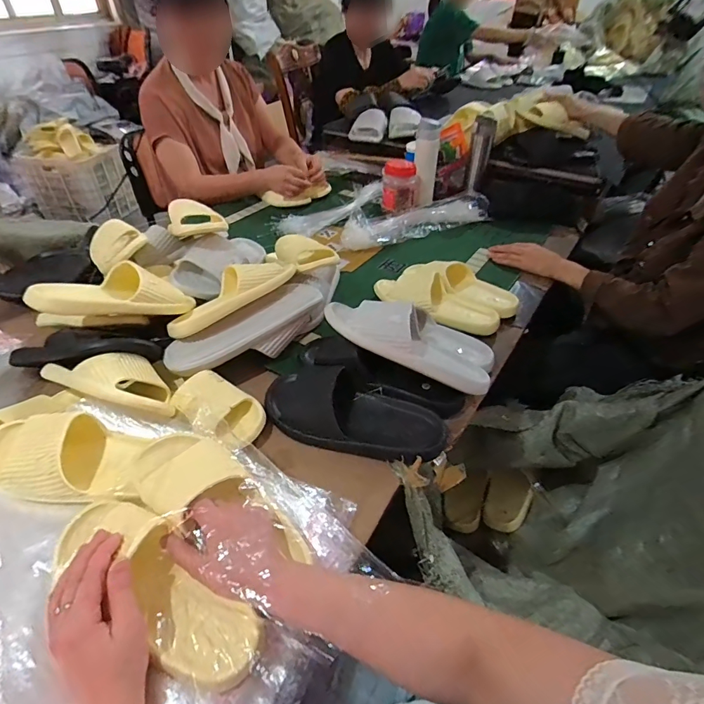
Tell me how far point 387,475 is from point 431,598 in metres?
0.20

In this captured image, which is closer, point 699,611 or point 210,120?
point 699,611

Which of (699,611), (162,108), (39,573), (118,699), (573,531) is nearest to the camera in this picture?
(118,699)

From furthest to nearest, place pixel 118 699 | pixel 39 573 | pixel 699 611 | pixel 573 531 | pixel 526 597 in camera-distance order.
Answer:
1. pixel 573 531
2. pixel 526 597
3. pixel 699 611
4. pixel 39 573
5. pixel 118 699

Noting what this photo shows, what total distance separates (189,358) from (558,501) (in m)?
0.78

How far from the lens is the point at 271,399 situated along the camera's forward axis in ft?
2.19

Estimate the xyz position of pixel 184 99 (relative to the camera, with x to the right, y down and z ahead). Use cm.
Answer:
(-48.3, -72.6, 123.1)

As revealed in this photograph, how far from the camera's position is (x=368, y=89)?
171.9 cm

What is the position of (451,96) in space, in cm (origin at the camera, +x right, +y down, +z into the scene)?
(42.3, -108.7, 181.9)

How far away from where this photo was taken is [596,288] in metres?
0.87

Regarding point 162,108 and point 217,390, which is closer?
point 217,390

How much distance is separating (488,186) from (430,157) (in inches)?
8.44

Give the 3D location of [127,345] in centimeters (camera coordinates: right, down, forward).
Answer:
(-34.2, -1.0, 65.1)

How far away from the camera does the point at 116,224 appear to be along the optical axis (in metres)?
0.81

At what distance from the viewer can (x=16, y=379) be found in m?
0.71

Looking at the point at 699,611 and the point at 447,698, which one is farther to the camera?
the point at 699,611

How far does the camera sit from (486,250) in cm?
105.2

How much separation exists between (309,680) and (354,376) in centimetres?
37.7

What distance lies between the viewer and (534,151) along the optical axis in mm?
1319

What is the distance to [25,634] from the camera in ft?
1.33

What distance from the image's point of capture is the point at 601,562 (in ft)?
2.39

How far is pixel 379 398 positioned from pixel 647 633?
1.498 feet

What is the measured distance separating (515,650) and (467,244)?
36.65 inches
